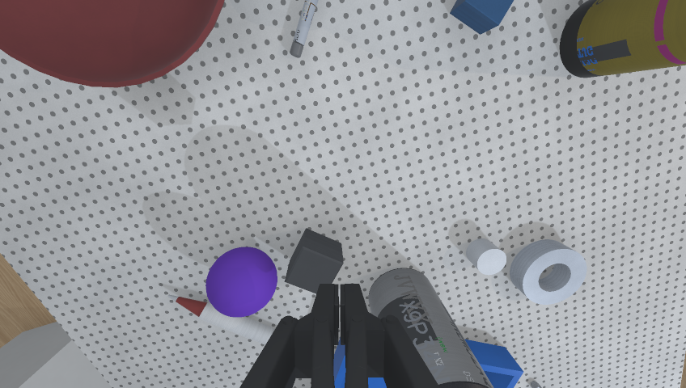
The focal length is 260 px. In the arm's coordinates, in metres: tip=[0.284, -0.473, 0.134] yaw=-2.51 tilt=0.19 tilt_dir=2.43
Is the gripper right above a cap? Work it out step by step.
Cap: pixel (485, 256)
Where the gripper would land: (335, 232)
Offset right in the image ≈ 0.137 m
Offset up in the image ≈ -0.018 m
Image right, in the arm's axes = (cos(yaw), sin(yaw)) = (cos(-2.51), sin(-2.51)) = (-0.807, -0.590)
Image up, in the arm's axes = (-sin(yaw), cos(yaw)) = (0.590, -0.807)
Move = offset right × image right + offset up × image up = 0.137 × (-0.807, -0.590) + (-0.018) × (0.590, -0.807) = (-0.121, -0.066) m
Target = tip + move = (0.284, -0.473) + (-0.121, -0.066) = (0.163, -0.539) m
Length of the move = √((-0.121)² + (-0.066)²) = 0.138 m
Lined up (within 0.02 m)? 0.138 ≥ 0.02, so no
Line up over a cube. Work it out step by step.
Cube: pixel (314, 261)
Where the gripper would land: (335, 232)
Offset right in the image ≈ -0.018 m
Offset up in the image ≈ -0.007 m
Image right, in the arm's axes = (cos(yaw), sin(yaw)) = (cos(-2.51), sin(-2.51)) = (-0.807, -0.590)
Image up, in the arm's axes = (-sin(yaw), cos(yaw)) = (0.590, -0.807)
Move = offset right × image right + offset up × image up = -0.018 × (-0.807, -0.590) + (-0.007) × (0.590, -0.807) = (0.010, 0.016) m
Target = tip + move = (0.284, -0.473) + (0.010, 0.016) = (0.294, -0.457) m
Length of the move = √(0.010² + 0.016²) = 0.019 m
Lined up before the move (within 0.02 m)? 0.019 < 0.02, so yes
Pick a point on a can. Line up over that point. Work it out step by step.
Can: pixel (427, 327)
Where the gripper would land: (335, 232)
Offset right in the image ≈ 0.062 m
Offset up in the image ≈ -0.038 m
Image right, in the arm's axes = (cos(yaw), sin(yaw)) = (cos(-2.51), sin(-2.51)) = (-0.807, -0.590)
Image up, in the arm's axes = (-sin(yaw), cos(yaw)) = (0.590, -0.807)
Move = offset right × image right + offset up × image up = 0.062 × (-0.807, -0.590) + (-0.038) × (0.590, -0.807) = (-0.072, -0.006) m
Target = tip + move = (0.284, -0.473) + (-0.072, -0.006) = (0.212, -0.479) m
Length of the move = √((-0.072)² + (-0.006)²) = 0.072 m
Lined up before the move (within 0.02 m)? 0.072 ≥ 0.02, so no
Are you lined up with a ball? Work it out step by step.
Ball: pixel (241, 281)
Where the gripper would land: (335, 232)
Offset right in the image ≈ -0.072 m
Offset up in the image ≈ -0.014 m
Image right, in the arm's axes = (cos(yaw), sin(yaw)) = (cos(-2.51), sin(-2.51)) = (-0.807, -0.590)
Image up, in the arm's axes = (-sin(yaw), cos(yaw)) = (0.590, -0.807)
Move = offset right × image right + offset up × image up = -0.072 × (-0.807, -0.590) + (-0.014) × (0.590, -0.807) = (0.050, 0.054) m
Target = tip + move = (0.284, -0.473) + (0.050, 0.054) = (0.334, -0.419) m
Length of the move = √(0.050² + 0.054²) = 0.074 m
Lined up (within 0.02 m)? 0.074 ≥ 0.02, so no
